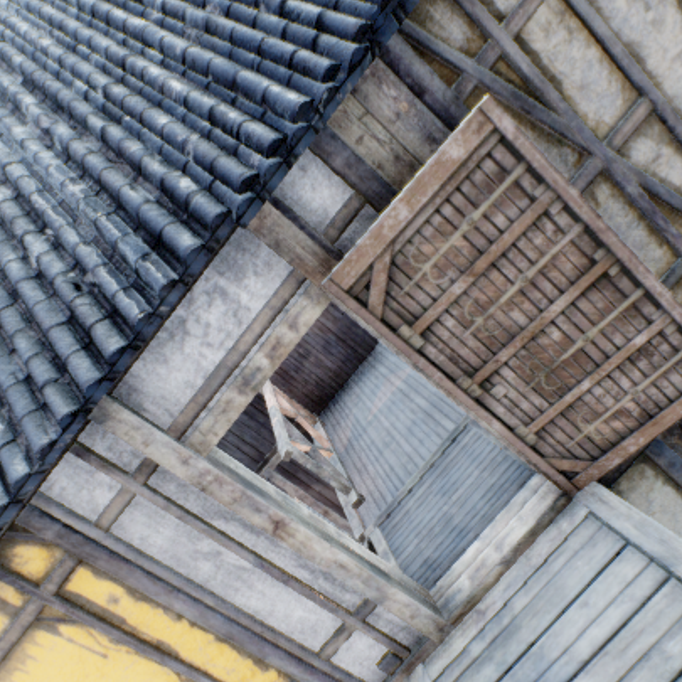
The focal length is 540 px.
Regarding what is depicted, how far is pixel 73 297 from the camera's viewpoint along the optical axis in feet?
8.44

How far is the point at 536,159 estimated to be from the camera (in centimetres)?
279

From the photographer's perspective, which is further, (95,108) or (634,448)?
(634,448)

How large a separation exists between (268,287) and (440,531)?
279cm

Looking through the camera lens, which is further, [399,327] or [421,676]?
[421,676]

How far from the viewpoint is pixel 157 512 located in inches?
124

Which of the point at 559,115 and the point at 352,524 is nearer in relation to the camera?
the point at 559,115

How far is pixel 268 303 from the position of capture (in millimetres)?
3044

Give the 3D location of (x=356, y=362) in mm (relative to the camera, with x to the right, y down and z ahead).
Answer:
(230, 390, 8802)

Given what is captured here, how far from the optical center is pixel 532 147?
9.10ft

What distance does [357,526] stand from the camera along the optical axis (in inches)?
220

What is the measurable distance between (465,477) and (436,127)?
119 inches

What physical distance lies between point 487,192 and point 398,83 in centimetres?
77

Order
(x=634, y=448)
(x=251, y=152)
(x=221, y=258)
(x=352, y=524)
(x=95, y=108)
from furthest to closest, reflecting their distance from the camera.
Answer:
(x=352, y=524), (x=634, y=448), (x=95, y=108), (x=221, y=258), (x=251, y=152)

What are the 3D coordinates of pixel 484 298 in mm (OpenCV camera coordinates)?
(780, -217, 3049)

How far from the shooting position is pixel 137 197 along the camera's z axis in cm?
262

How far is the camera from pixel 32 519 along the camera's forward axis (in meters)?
2.97

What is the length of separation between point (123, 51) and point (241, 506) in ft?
8.93

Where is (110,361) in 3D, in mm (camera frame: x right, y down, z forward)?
(-1017, 95, 2317)

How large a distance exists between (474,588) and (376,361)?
16.2 feet

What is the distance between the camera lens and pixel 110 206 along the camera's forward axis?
2.80 meters

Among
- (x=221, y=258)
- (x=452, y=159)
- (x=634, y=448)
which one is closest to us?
(x=452, y=159)

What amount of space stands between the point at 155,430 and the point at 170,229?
1.20 m
